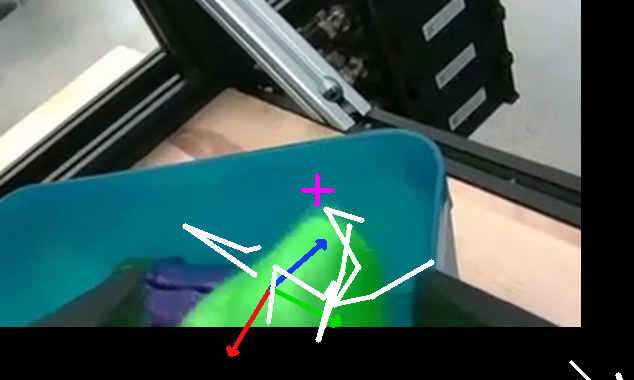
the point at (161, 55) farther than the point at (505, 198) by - 4.6 inches.
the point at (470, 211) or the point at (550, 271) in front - The point at (550, 271).
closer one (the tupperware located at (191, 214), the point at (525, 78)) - The tupperware located at (191, 214).
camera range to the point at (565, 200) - 9.1 inches.
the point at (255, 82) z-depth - 14.1 inches.
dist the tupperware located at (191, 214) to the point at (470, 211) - 4.5 inches.
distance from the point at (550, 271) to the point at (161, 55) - 10.0 inches.
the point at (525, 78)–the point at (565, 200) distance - 55.9 inches.
